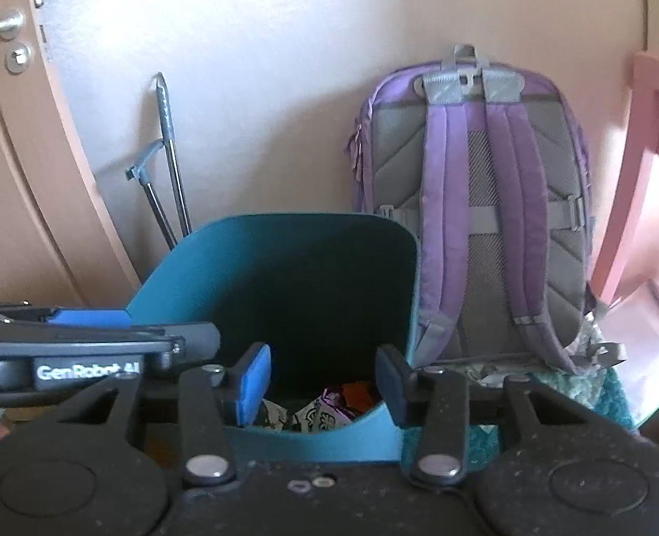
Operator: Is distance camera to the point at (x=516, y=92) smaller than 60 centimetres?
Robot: yep
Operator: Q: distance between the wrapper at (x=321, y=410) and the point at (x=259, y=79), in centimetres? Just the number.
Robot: 47.2
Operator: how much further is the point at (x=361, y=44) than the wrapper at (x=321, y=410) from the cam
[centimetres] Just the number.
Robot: 9.2
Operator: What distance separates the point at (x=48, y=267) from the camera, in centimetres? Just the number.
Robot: 64.6
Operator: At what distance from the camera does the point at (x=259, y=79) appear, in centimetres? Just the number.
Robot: 54.4
